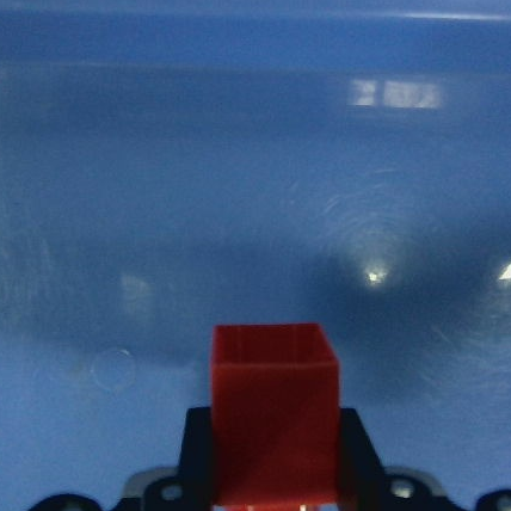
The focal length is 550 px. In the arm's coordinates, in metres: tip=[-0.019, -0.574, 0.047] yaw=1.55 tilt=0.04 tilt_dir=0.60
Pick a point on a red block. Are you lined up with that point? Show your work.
Red block: at (274, 410)
Spot straight below the gripper: (277, 436)
Gap right in the image ≈ -0.003 m
Gap up in the image ≈ 0.015 m
Image right, in the arm's axes = (cos(yaw), sin(yaw)) = (cos(1.55), sin(1.55)) = (0.021, 1.000)
Image up, in the arm's axes = (-sin(yaw), cos(yaw)) = (-1.000, 0.021)
Move = gap right × image right + gap up × image up = -0.003 × (0.021, 1.000) + 0.015 × (-1.000, 0.021) = (-0.015, -0.003) m
New position = tip + move = (-0.019, -0.574) + (-0.015, -0.003) = (-0.034, -0.577) m
Length of the move = √((-0.015)² + (-0.003)²) = 0.015 m
Lined up (within 0.02 m)? 0.015 < 0.02, so yes
